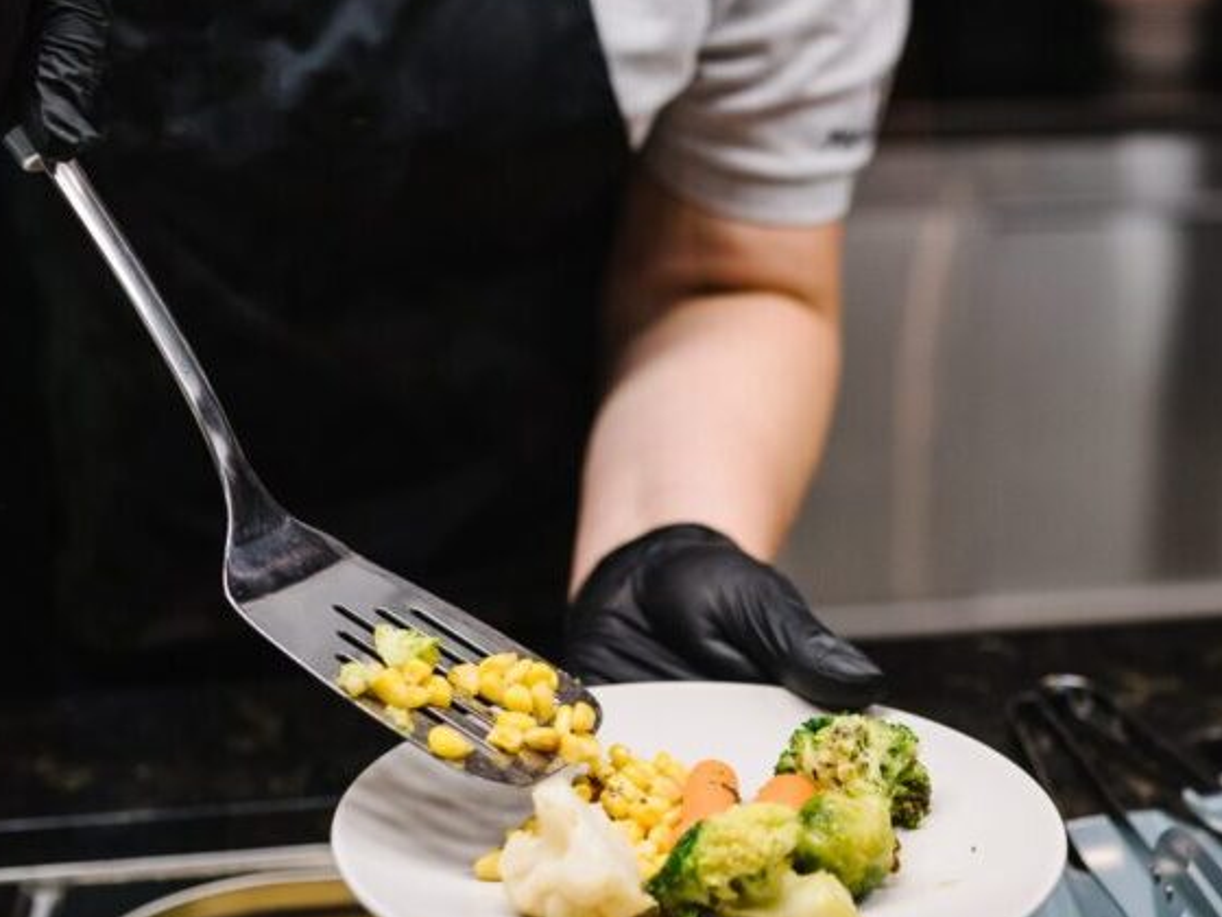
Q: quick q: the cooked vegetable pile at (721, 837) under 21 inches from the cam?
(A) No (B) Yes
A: (A) No
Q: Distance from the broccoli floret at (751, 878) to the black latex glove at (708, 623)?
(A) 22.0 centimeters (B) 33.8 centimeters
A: (A) 22.0 centimeters
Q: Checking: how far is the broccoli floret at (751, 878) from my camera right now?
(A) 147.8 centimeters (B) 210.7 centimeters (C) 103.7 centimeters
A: (C) 103.7 centimeters
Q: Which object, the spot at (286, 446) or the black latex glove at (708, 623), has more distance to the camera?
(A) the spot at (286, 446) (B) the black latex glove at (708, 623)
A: (A) the spot at (286, 446)
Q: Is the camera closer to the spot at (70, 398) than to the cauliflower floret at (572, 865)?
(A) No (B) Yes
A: (A) No
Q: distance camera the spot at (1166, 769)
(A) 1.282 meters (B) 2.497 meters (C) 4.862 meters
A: (A) 1.282 meters
